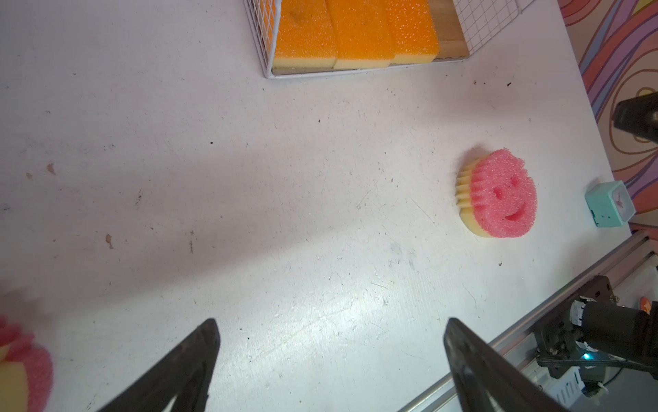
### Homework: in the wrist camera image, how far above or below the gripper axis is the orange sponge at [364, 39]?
Up 5 inches

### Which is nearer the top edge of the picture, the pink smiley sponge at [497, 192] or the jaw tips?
The pink smiley sponge at [497, 192]

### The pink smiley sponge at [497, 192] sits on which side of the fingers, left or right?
Right

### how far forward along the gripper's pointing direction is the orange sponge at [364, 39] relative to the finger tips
9 inches

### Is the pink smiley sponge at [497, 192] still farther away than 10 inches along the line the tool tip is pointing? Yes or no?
No

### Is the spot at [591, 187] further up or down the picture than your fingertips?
Up

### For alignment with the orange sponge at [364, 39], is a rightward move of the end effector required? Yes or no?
Yes

